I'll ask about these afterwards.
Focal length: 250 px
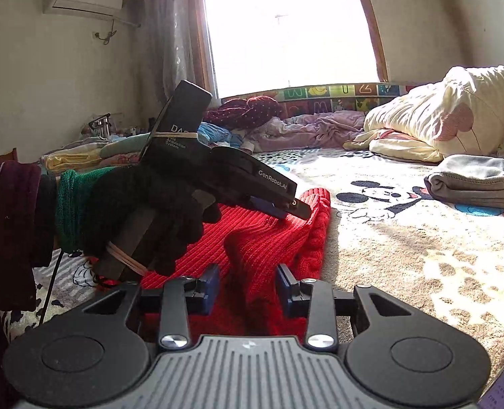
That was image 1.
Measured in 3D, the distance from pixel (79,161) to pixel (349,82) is 5.4 feet.
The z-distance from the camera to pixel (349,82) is 4.9 feet.
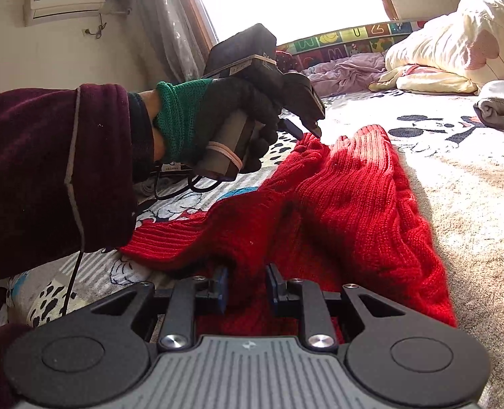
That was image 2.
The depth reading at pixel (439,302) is 0.3 feet.
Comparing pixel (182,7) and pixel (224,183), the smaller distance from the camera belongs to pixel (224,183).
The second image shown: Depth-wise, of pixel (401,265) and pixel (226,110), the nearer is pixel (401,265).
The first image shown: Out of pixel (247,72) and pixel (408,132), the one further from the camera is pixel (247,72).
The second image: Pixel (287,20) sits 4.6 feet from the camera.
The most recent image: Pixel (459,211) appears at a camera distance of 0.5 feet.
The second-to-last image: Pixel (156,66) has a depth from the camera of 6.4 feet.
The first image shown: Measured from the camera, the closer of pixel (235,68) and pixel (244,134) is pixel (244,134).
